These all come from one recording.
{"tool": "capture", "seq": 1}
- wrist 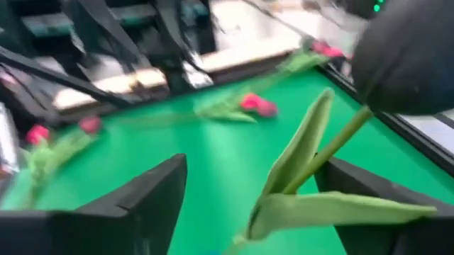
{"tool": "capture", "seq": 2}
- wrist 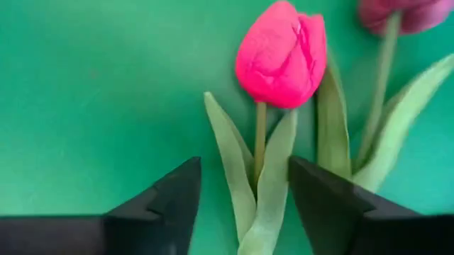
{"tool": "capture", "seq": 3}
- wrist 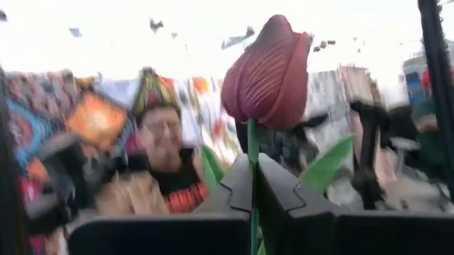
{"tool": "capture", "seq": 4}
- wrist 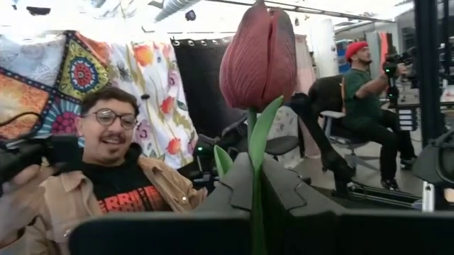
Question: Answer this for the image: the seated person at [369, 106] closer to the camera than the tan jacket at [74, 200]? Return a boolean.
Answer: False

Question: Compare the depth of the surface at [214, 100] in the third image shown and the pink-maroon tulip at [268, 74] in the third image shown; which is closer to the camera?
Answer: The pink-maroon tulip at [268, 74] in the third image shown.

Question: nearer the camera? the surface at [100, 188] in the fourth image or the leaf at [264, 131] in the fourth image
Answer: The leaf at [264, 131] in the fourth image.

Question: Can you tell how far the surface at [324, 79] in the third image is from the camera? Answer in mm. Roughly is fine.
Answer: 2888 mm.

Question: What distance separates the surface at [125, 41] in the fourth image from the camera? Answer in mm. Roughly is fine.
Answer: 1640 mm.

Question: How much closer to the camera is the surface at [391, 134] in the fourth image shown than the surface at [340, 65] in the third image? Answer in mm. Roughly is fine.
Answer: 936 mm.

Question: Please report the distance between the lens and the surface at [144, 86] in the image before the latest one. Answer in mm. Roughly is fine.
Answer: 1734 mm.

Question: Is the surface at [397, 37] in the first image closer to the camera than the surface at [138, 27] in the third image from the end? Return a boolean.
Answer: True

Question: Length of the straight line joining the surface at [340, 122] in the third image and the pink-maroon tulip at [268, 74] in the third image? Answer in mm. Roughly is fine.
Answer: 3161 mm.

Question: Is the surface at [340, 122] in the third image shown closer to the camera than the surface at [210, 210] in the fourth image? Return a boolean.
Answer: False

